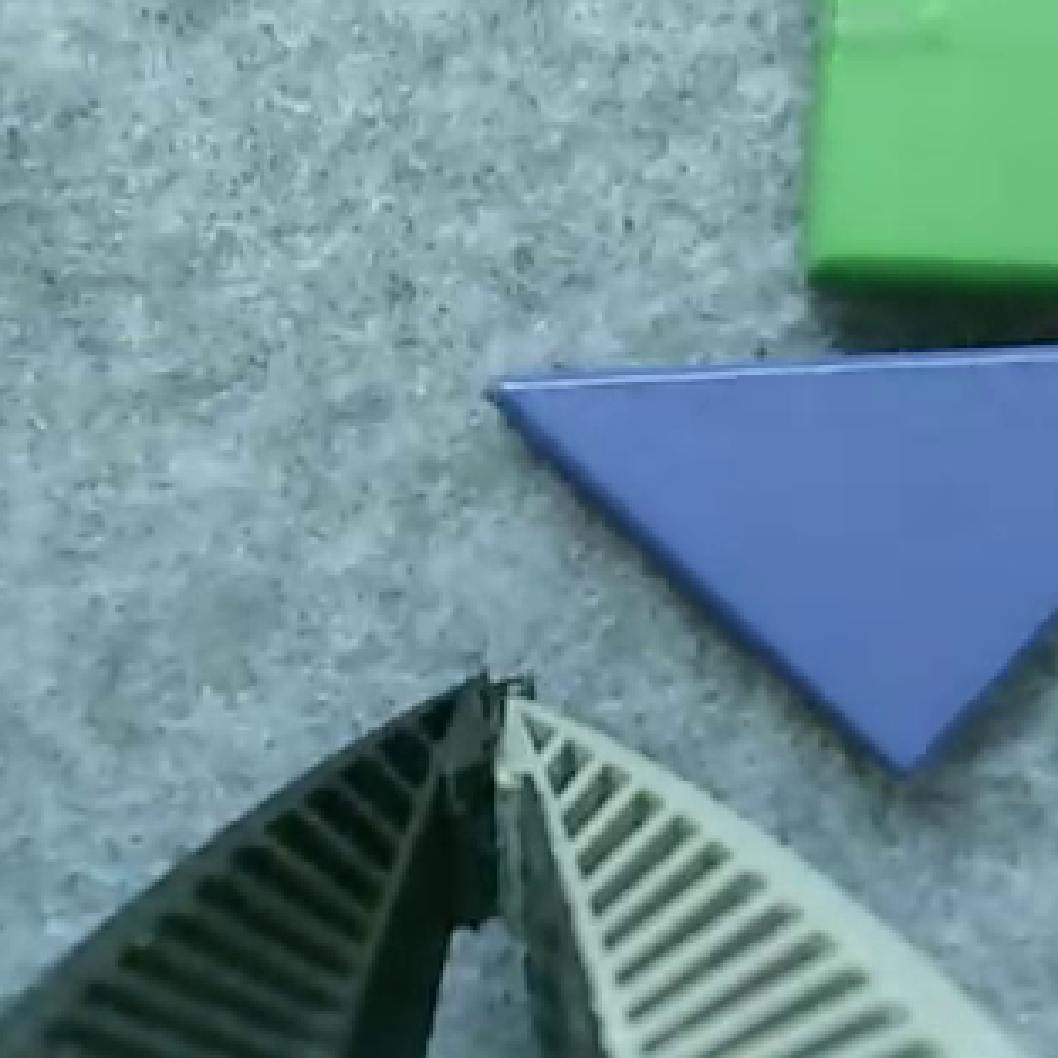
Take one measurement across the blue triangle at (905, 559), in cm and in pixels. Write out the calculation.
True span ≈ 3.1 cm
Opposite edges: (893, 357), (917, 762)
Apparent span = √((917 − 893)² + (762 − 357)²) = 406 px
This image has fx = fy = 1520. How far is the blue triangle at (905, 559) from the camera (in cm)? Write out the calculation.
Distance = focal length × true span / apparent span = 1520 × 3.1 / 406 = 11.6 cm
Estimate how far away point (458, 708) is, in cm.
11.9
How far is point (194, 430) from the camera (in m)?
0.131
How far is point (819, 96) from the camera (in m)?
0.119
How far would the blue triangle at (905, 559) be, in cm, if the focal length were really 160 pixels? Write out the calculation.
Distance = focal length × true span / apparent span = 160 × 3.1 / 406 = 1.2 cm
